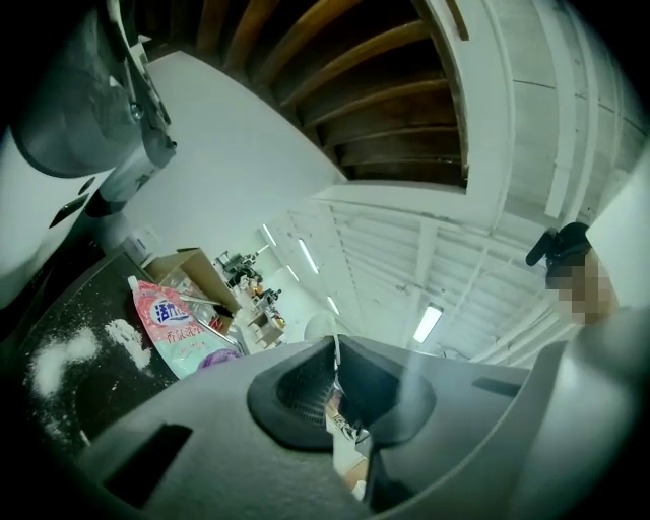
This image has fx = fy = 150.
Q: Estimate the real-world distance between the spot at x=442, y=157 and the spot at x=276, y=158.
A: 129.8 cm.
Q: Of the spot at x=442, y=157 and the spot at x=202, y=230, which is a longer way from the camera?
A: The spot at x=202, y=230.
Q: Is the spot at x=354, y=267 more remote from the camera than the spot at x=346, y=132?
A: Yes.
Q: The spot at x=202, y=230 is how far from the spot at x=346, y=132?
A: 140.7 cm.
Q: Along the viewing direction, how far away is the spot at x=276, y=158?
A: 115.9 cm.
Q: How far back from the lens is the spot at x=428, y=173?
A: 105.8 cm.
Q: Let me check the distance from the spot at x=430, y=168 to the spot at x=428, y=173.
A: 5.1 cm.
